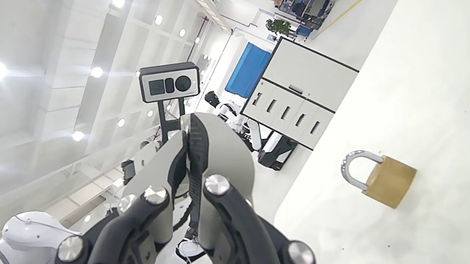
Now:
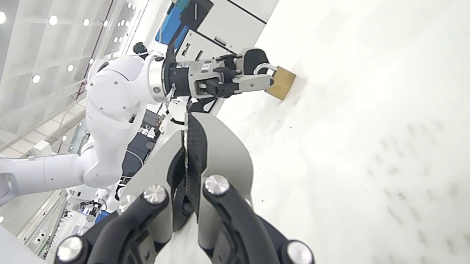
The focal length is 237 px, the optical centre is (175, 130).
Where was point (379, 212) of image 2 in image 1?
out of view
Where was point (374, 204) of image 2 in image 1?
out of view
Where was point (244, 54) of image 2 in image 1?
moved
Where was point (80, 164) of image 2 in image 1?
hidden
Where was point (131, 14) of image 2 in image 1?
[207, 64]
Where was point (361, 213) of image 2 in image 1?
out of view
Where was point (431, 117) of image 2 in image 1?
out of view
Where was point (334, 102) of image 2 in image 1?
out of view
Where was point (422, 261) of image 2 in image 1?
out of view
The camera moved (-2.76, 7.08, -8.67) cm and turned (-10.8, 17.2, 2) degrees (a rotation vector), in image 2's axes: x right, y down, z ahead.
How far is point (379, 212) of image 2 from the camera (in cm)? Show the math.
Match in image 1: out of view, so can't triangulate
Estimated depth ≈ 16.4 cm
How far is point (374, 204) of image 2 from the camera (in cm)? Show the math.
Match in image 1: out of view, so can't triangulate
Estimated depth ≈ 17.0 cm
